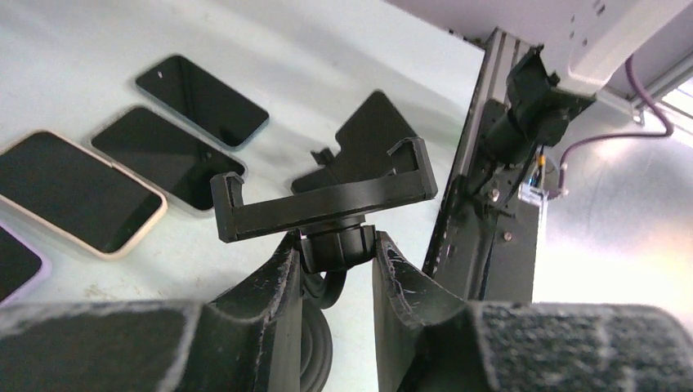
Please, the length of the phone at (x=176, y=82)? I need it in millimetres. 145 mm
What's the camera depth reading for the phone at (x=176, y=82)? I need it in millimetres. 412 mm
